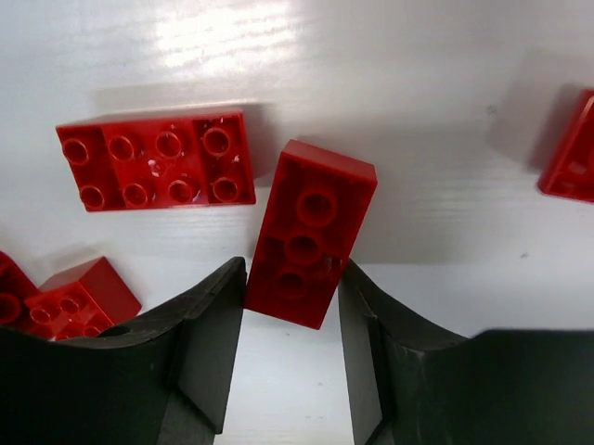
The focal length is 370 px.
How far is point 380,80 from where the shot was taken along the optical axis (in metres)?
0.121

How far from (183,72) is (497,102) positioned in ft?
0.353

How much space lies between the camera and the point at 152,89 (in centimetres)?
12.8

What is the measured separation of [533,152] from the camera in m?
0.128

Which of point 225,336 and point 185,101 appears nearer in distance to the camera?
point 225,336

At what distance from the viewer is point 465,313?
0.161m

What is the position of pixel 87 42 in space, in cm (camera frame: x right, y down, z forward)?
(-7.4, -6.1, 12.3)

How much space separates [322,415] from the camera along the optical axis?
200 mm

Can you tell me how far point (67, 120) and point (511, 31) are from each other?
15.7 centimetres

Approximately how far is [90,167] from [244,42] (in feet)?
0.221

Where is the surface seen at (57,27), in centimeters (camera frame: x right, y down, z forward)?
(-8.4, -6.5, 12.1)

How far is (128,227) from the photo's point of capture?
15.5cm

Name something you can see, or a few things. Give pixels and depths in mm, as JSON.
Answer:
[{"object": "longer red brick", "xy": [156, 159], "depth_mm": 121}]

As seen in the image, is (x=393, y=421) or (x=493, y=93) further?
(x=493, y=93)

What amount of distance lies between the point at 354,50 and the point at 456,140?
0.047 meters

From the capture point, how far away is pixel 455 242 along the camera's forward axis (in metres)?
0.146

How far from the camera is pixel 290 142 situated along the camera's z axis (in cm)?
12.8
